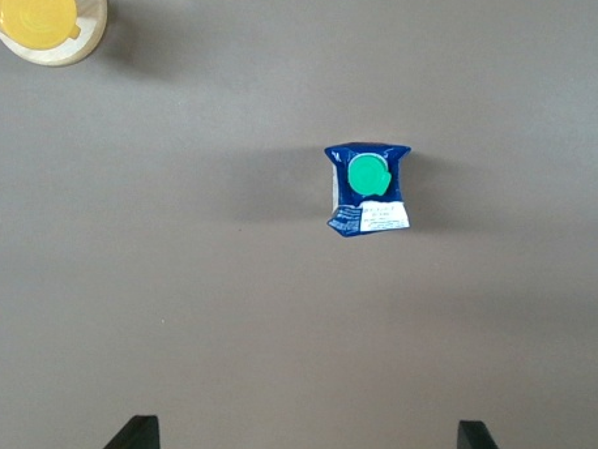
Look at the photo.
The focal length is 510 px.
Between the milk @ 367,191 and pixel 201,236, the one closer to the camera is the milk @ 367,191.
The milk @ 367,191 lies at a distance from pixel 300,88 of about 236 mm.
distance from pixel 48,321 to pixel 277,150 is roughly 366 mm
Pixel 277,150 lies at roughly 601 mm from the camera.
In this image, the depth of pixel 556,422 is roughly 613 mm.
Comparing how far pixel 488,439 and pixel 244,154 are from the camera, the farther is pixel 244,154.
The estimated depth of pixel 300,88 from the camera is 588 mm.
